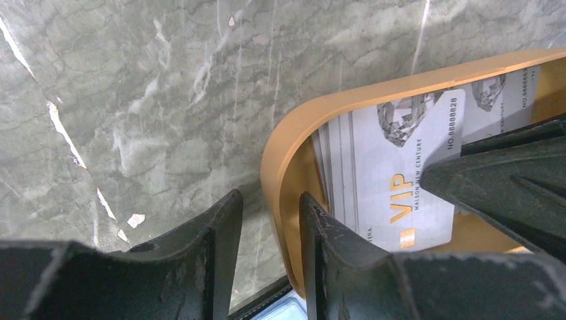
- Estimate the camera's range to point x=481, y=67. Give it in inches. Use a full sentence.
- From where the picture was taken, point x=481, y=67 is about 5.0 in away.
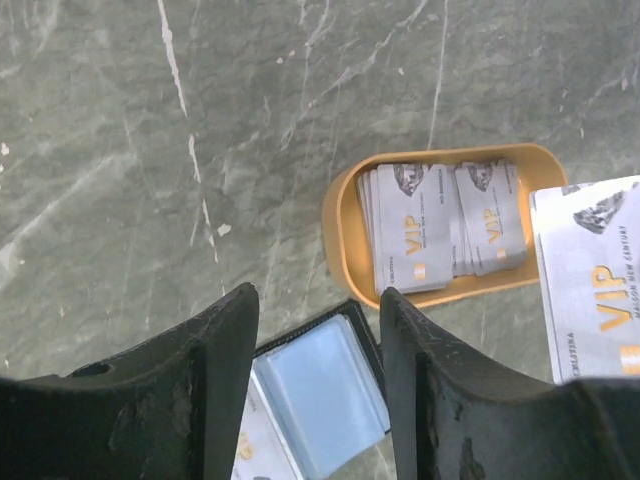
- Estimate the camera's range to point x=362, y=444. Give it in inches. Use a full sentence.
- From where the picture was taken, point x=362, y=444 is about 11.9 in away.
